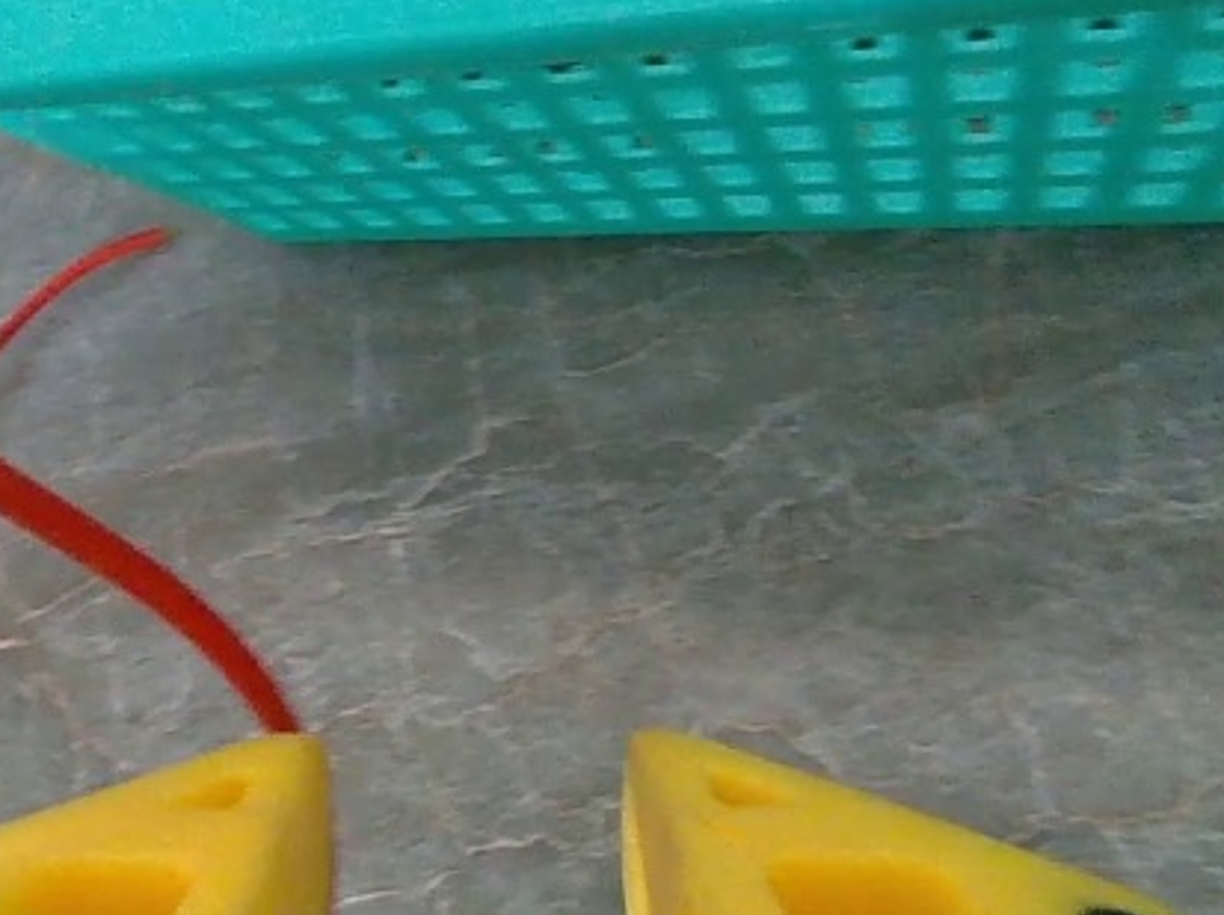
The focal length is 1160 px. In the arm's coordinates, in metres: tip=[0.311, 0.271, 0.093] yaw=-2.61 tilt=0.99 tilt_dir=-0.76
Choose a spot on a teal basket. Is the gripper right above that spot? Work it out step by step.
Teal basket: pixel (789, 99)
Where the gripper would land: (699, 851)
Offset right in the image ≈ 0.031 m
Offset up in the image ≈ 0.073 m
Image right, in the arm's axes = (cos(yaw), sin(yaw)) = (cos(-2.61), sin(-2.61)) = (-0.862, -0.507)
Image up, in the arm's axes = (-sin(yaw), cos(yaw)) = (0.507, -0.862)
Move = offset right × image right + offset up × image up = 0.031 × (-0.862, -0.507) + 0.073 × (0.507, -0.862) = (0.010, -0.079) m
New position = tip + move = (0.311, 0.271) + (0.010, -0.079) = (0.321, 0.192) m
Length of the move = √(0.010² + (-0.079)²) = 0.080 m
Lined up (within 0.02 m)? 0.080 ≥ 0.02, so no
